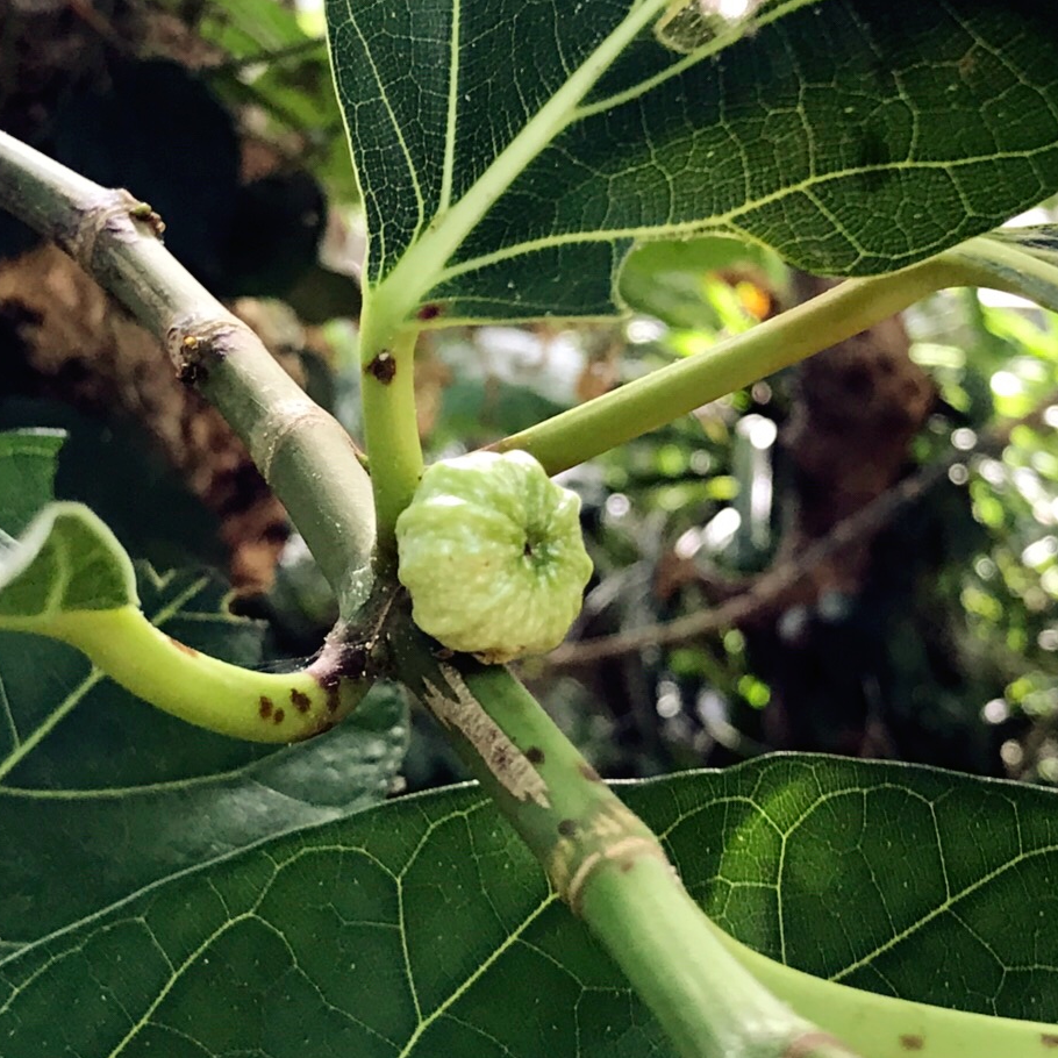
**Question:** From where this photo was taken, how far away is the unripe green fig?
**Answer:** about 17.2 cm

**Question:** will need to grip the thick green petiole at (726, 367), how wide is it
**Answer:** about 0.6 cm

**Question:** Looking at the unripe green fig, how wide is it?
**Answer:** about 2.2 cm

